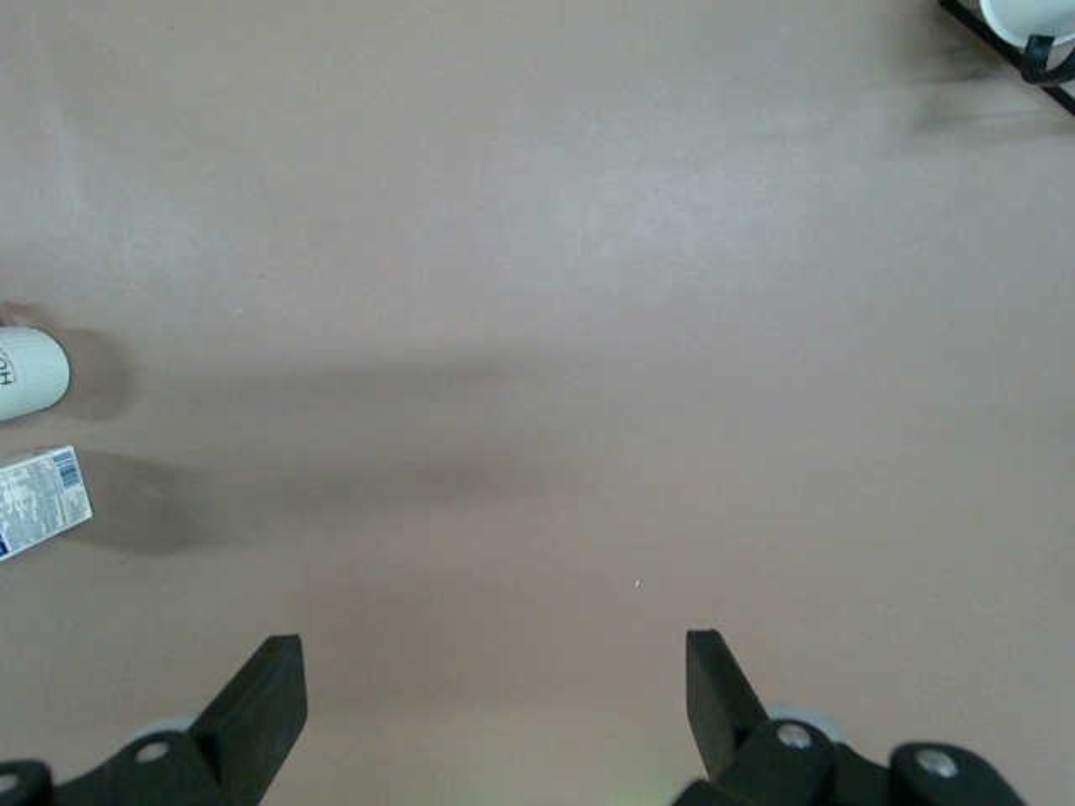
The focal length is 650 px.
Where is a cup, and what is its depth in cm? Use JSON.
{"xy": [36, 370], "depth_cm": 56.2}
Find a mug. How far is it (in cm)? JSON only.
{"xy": [1028, 32], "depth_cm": 45.2}
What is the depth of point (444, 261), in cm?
56.6
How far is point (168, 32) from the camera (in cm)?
53.4
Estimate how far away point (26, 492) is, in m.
0.547
